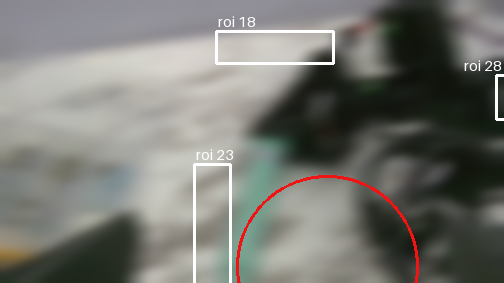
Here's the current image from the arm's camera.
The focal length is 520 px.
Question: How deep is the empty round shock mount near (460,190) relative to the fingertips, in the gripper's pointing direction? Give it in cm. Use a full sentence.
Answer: To be level with the empty round shock mount near (460,190), the gripper must still advance 7.5 cm.

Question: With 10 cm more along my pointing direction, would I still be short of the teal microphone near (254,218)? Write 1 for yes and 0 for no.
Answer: 1

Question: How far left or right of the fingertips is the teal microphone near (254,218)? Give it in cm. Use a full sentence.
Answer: The left/right displacement of the teal microphone near (254,218) relative to the tool tip is 5.7 cm left.

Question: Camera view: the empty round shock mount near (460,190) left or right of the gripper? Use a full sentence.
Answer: The side of the gripper that the empty round shock mount near (460,190) is on is the right.

